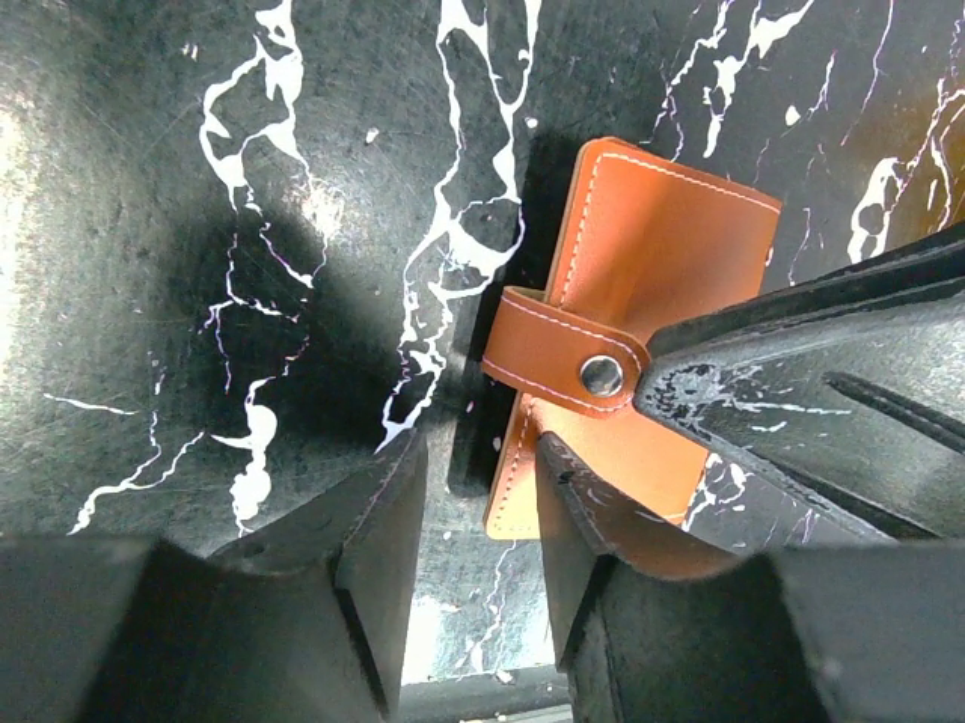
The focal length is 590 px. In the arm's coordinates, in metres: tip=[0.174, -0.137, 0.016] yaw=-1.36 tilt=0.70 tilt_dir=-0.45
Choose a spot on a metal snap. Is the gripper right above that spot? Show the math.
Metal snap: at (603, 374)
Where the gripper would land: (460, 428)
Offset right in the image ≈ 0.020 m
Offset up in the image ≈ 0.022 m
Image right, in the arm's axes = (cos(yaw), sin(yaw)) = (cos(-1.36), sin(-1.36)) = (0.209, -0.978)
Image up, in the arm's axes = (-sin(yaw), cos(yaw)) = (0.978, 0.209)
Move = offset right × image right + offset up × image up = 0.020 × (0.209, -0.978) + 0.022 × (0.978, 0.209) = (0.026, -0.015) m
Goal = tip + move = (0.174, -0.137) + (0.026, -0.015) = (0.200, -0.152) m
Distance to move = √(0.026² + (-0.015)²) = 0.030 m
Lined up (within 0.02 m)? 0.030 ≥ 0.02, so no
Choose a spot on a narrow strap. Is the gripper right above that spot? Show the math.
Narrow strap: at (543, 350)
Where the gripper would land: (460, 428)
Offset right in the image ≈ 0.011 m
Offset up in the image ≈ 0.026 m
Image right, in the arm's axes = (cos(yaw), sin(yaw)) = (cos(-1.36), sin(-1.36)) = (0.209, -0.978)
Image up, in the arm's axes = (-sin(yaw), cos(yaw)) = (0.978, 0.209)
Move = offset right × image right + offset up × image up = 0.011 × (0.209, -0.978) + 0.026 × (0.978, 0.209) = (0.028, -0.005) m
Goal = tip + move = (0.174, -0.137) + (0.028, -0.005) = (0.202, -0.142) m
Distance to move = √(0.028² + (-0.005)²) = 0.028 m
Lined up (within 0.02 m)? 0.028 ≥ 0.02, so no
